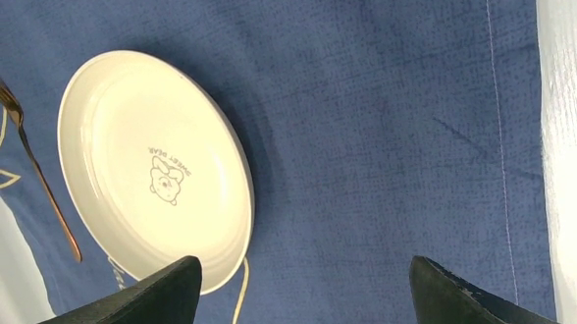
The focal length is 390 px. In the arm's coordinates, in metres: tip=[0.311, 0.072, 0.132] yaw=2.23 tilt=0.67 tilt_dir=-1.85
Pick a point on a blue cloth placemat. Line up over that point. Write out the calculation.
Blue cloth placemat: at (378, 92)
Spot straight below the gripper: (382, 186)
Gap right in the picture ~ -0.006 m
Gap up in the picture ~ 0.058 m
Picture right, in the arm's axes = (cos(yaw), sin(yaw)) = (cos(2.23), sin(2.23)) = (-0.612, 0.790)
Picture up, in the arm's axes = (-sin(yaw), cos(yaw)) = (-0.790, -0.612)
Move = gap right * picture right + gap up * picture up = -0.006 * (-0.612, 0.790) + 0.058 * (-0.790, -0.612) = (-0.042, -0.040) m
Goal = tip + move = (0.311, 0.072) + (-0.042, -0.040) = (0.269, 0.032) m
Distance to move = sqrt((-0.042)**2 + (-0.040)**2) = 0.058 m
Lined up before moving (within 0.02 m)? 0.058 >= 0.02, so no
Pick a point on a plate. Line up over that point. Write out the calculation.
Plate: at (155, 167)
Spot straight below the gripper: (382, 186)
Gap right in the picture ~ -0.193 m
Gap up in the picture ~ -0.007 m, after correcting for the viewing angle (in raw pixels, the point is above the landing spot)
Picture right, in the arm's axes = (cos(yaw), sin(yaw)) = (cos(2.23), sin(2.23)) = (-0.612, 0.790)
Picture up, in the arm's axes = (-sin(yaw), cos(yaw)) = (-0.790, -0.612)
Move = gap right * picture right + gap up * picture up = -0.193 * (-0.612, 0.790) + (-0.007) * (-0.790, -0.612) = (0.124, -0.148) m
Goal = tip + move = (0.311, 0.072) + (0.124, -0.148) = (0.435, -0.076) m
Distance to move = sqrt(0.124**2 + (-0.148)**2) = 0.193 m
Lined up before moving (within 0.02 m)? 0.193 >= 0.02, so no
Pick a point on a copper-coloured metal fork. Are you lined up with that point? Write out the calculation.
Copper-coloured metal fork: at (7, 98)
Spot straight below the gripper: (382, 186)
Gap right in the picture ~ -0.382 m
Gap up in the picture ~ 0.042 m
Picture right, in the arm's axes = (cos(yaw), sin(yaw)) = (cos(2.23), sin(2.23)) = (-0.612, 0.790)
Picture up, in the arm's axes = (-sin(yaw), cos(yaw)) = (-0.790, -0.612)
Move = gap right * picture right + gap up * picture up = -0.382 * (-0.612, 0.790) + 0.042 * (-0.790, -0.612) = (0.201, -0.327) m
Goal = tip + move = (0.311, 0.072) + (0.201, -0.327) = (0.512, -0.255) m
Distance to move = sqrt(0.201**2 + (-0.327)**2) = 0.384 m
Lined up (within 0.02 m)? 0.384 >= 0.02, so no
